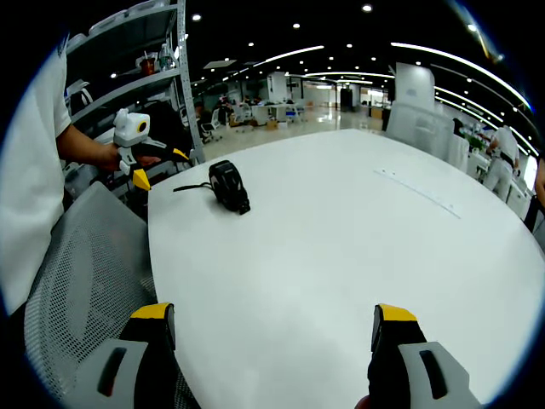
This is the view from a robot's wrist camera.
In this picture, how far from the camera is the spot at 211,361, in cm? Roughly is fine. 13 cm
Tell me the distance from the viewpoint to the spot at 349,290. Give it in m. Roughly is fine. 0.19 m
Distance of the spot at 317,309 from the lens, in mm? 178 mm
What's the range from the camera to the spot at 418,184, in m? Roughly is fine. 0.38 m
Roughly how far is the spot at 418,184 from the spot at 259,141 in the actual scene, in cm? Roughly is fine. 319 cm
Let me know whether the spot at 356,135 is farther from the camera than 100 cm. nope
